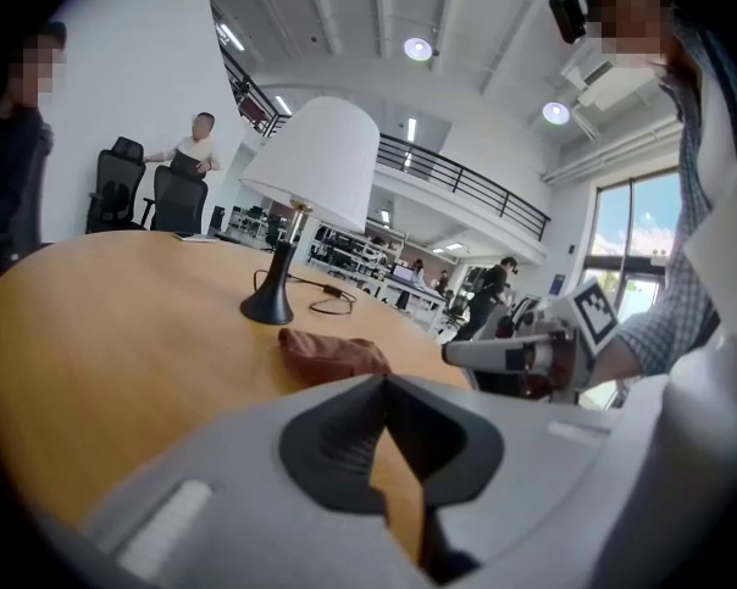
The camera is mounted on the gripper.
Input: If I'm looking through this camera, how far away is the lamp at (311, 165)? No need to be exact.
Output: The lamp at (311, 165) sits 182 millimeters from the camera.
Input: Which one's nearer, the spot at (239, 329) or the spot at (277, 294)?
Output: Of the two, the spot at (239, 329) and the spot at (277, 294), the one nearest the camera is the spot at (239, 329).
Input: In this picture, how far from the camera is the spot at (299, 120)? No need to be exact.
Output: From the lens, the spot at (299, 120) is about 183 millimeters away.
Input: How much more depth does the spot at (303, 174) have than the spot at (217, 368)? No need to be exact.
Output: Seen from the camera, the spot at (303, 174) lies further off than the spot at (217, 368) by about 26 millimeters.
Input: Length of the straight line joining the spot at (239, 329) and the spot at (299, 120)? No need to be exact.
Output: The distance of the spot at (239, 329) from the spot at (299, 120) is about 303 millimeters.
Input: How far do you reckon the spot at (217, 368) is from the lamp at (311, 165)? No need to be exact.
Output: The vector from the spot at (217, 368) to the lamp at (311, 165) has a length of 247 millimeters.
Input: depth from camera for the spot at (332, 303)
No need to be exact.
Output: The scene depth at the spot at (332, 303) is 496 millimeters.
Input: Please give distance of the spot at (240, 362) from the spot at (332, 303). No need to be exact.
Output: The distance from the spot at (240, 362) to the spot at (332, 303) is 325 millimeters.
